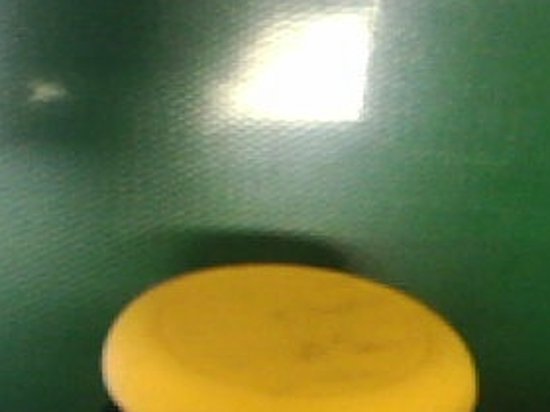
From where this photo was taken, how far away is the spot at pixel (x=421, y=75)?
4.8 inches

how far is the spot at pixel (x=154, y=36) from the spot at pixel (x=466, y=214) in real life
1.8 inches

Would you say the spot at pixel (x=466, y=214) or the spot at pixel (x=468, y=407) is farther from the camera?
the spot at pixel (x=466, y=214)

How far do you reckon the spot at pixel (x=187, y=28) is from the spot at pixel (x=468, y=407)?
2.1 inches

